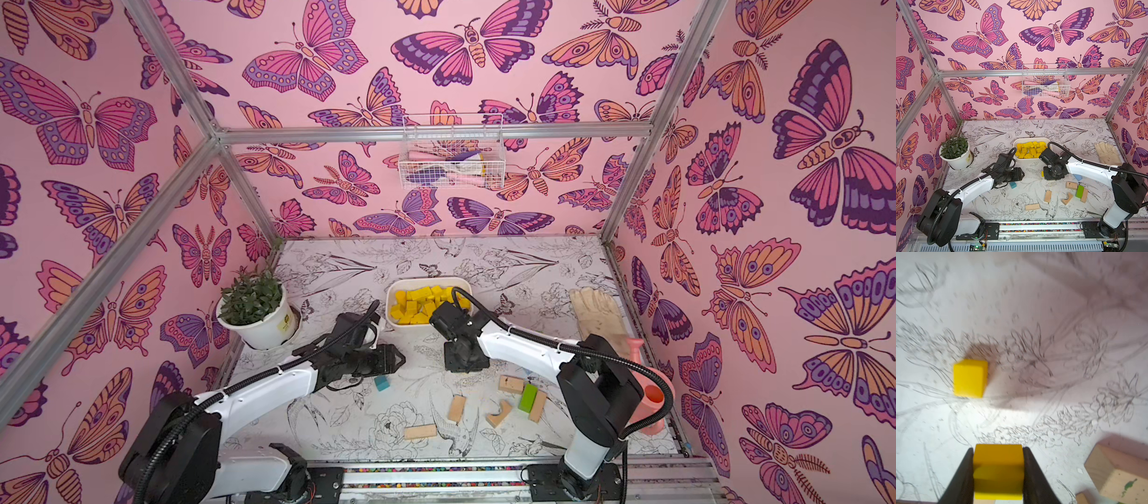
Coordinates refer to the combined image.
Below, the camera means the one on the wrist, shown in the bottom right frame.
The scene depth at the surface at [1110, 489] is 139 mm.
The distance from the camera to the surface at [1144, 428] is 161 mm.
In this photo, of the yellow block at pixel [998, 470] and the surface at [924, 366], the one closer to the camera is the yellow block at pixel [998, 470].
The surface at [1126, 443] is at a depth of 165 mm.
When the surface at [945, 266] and the surface at [1041, 421] are compared by distance to the camera, the closer is the surface at [945, 266].
The straight-line distance between the yellow block at pixel [998, 470] and the surface at [1041, 421] is 76 mm.
The distance from the camera to the surface at [1008, 391] comes out to 139 mm.
